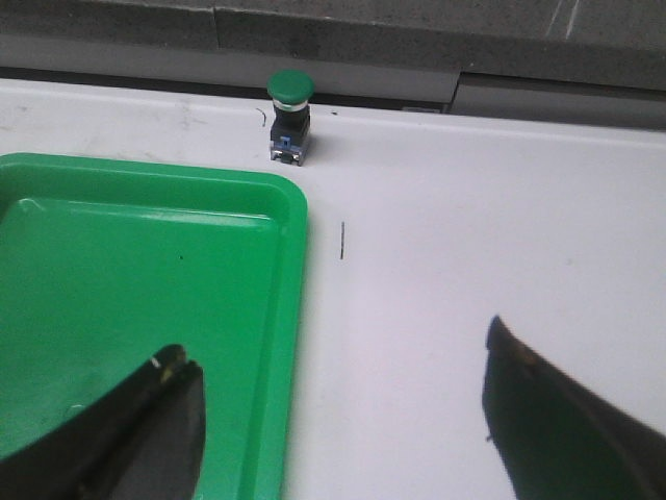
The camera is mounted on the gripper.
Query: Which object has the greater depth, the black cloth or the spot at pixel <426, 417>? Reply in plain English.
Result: The camera can't see the black cloth from here.
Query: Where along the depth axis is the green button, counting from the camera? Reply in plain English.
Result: That's 42.5 cm.
